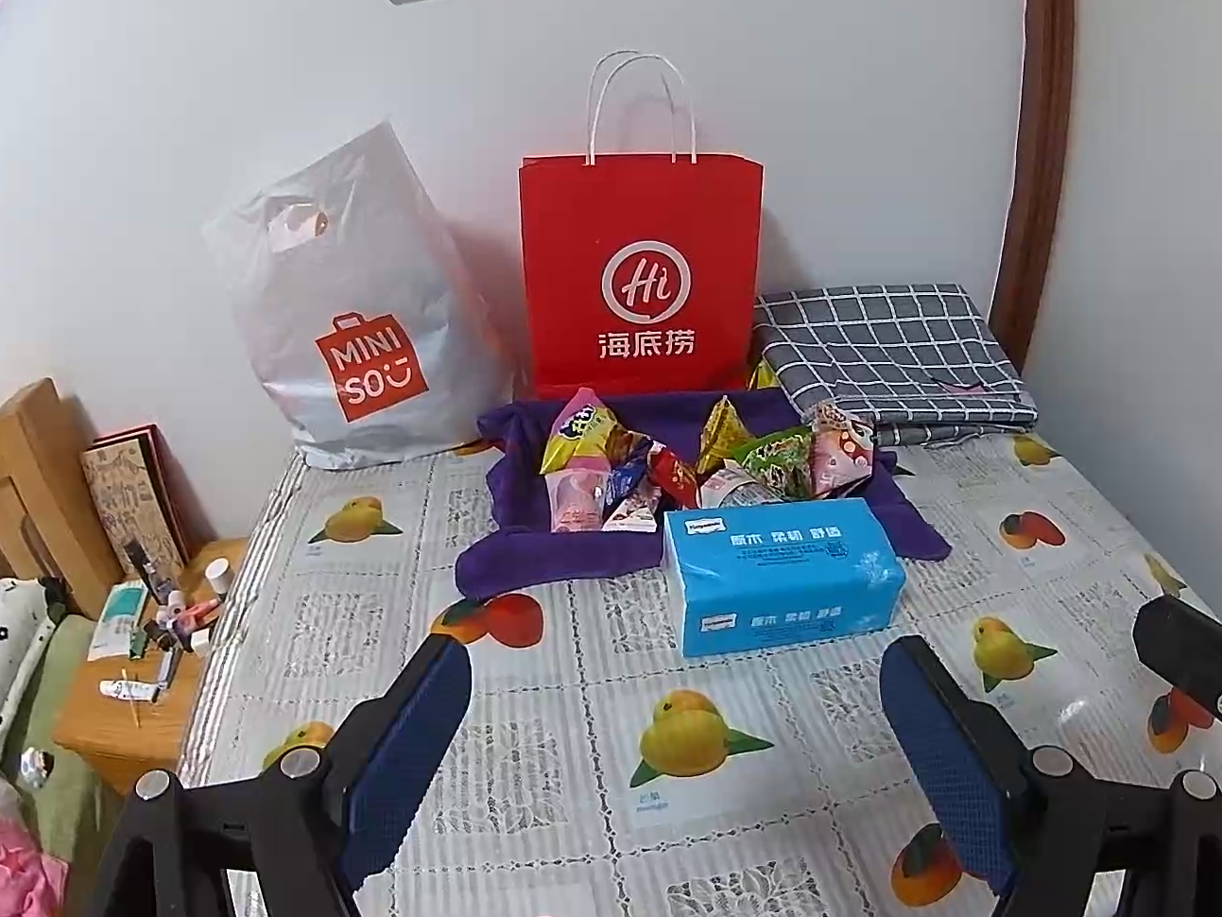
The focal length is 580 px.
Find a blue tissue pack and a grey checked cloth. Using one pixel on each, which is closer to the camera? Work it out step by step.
Blue tissue pack: pixel (777, 572), depth ≈ 36.3 cm
Grey checked cloth: pixel (908, 358), depth ≈ 65.9 cm
Comparison: 36.3 < 65.9
Closer to the camera: blue tissue pack
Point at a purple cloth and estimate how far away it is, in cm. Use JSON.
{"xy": [520, 555], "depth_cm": 41.0}
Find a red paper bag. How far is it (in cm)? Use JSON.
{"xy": [640, 248], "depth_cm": 50.6}
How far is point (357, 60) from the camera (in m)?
0.423
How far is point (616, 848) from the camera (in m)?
0.265
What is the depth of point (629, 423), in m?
0.591
